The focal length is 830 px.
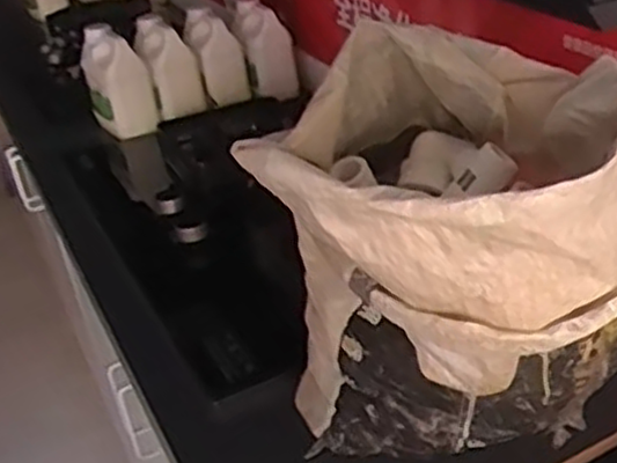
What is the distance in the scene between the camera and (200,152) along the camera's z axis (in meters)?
1.410

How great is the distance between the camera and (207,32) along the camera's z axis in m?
1.448

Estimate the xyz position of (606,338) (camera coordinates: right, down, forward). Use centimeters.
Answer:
(22.3, 8.1, 59.5)

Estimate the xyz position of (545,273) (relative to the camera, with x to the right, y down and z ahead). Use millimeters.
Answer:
(153, 27, 517)

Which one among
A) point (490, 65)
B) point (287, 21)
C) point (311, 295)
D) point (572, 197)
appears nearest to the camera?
point (572, 197)

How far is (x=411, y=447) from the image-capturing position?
0.711 m

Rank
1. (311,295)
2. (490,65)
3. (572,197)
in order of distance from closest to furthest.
(572,197), (490,65), (311,295)

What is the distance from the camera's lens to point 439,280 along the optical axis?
1.755ft

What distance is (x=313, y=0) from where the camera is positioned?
1.503 m

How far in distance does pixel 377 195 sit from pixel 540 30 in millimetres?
488

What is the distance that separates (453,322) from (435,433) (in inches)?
7.11

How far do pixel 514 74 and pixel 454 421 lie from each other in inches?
11.48

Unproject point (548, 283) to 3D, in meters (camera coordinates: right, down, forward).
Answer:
(0.155, 0.034, 0.521)

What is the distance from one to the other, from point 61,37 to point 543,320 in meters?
1.739

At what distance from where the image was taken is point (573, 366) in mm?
603

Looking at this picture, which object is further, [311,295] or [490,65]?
[311,295]

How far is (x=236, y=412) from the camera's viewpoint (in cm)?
82.5

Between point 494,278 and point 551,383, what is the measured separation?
143 mm

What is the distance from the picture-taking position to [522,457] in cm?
75.2

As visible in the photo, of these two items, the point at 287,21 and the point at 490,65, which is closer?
the point at 490,65

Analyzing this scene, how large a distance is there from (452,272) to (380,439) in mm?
245

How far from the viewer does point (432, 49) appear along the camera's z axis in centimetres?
63.9
